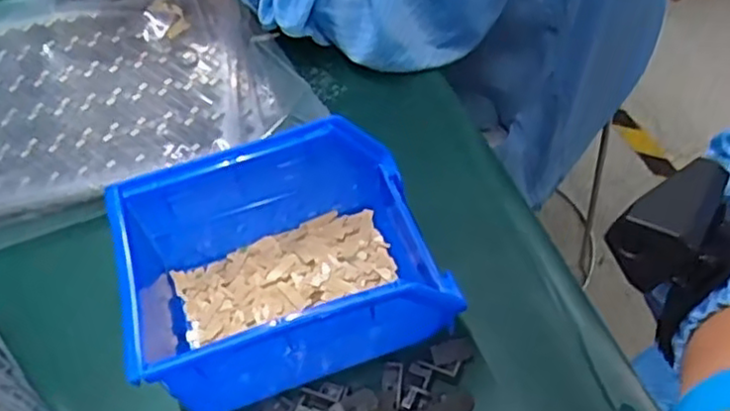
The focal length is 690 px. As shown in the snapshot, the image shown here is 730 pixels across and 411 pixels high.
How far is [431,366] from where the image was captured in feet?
1.059

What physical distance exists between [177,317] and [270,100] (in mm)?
159

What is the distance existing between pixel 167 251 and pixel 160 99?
129 mm

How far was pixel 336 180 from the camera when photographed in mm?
371

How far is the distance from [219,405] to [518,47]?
0.435 meters

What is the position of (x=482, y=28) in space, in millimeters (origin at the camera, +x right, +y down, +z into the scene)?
(81, -122, 474)

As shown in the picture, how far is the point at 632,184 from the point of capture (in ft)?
4.704

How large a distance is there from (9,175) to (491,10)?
321 mm

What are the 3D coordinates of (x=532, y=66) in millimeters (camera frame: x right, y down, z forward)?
(156, -129, 641)

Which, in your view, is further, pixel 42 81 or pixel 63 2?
pixel 63 2

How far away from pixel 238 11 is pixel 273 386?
28.9 cm

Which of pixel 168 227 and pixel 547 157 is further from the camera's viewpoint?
pixel 547 157

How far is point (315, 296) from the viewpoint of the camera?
0.354 m

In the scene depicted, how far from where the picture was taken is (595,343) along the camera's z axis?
325 millimetres

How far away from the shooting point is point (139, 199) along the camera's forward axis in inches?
13.15

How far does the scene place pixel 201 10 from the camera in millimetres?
500

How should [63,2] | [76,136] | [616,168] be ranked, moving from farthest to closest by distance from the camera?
[616,168], [63,2], [76,136]

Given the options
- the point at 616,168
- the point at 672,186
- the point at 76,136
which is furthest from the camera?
the point at 616,168

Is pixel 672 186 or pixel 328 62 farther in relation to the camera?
pixel 328 62

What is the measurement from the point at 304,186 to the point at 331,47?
15.5 cm

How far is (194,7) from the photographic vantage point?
497mm

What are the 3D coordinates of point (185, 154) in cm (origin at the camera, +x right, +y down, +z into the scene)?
(-10.6, -3.0, 41.4)

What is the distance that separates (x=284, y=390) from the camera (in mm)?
327
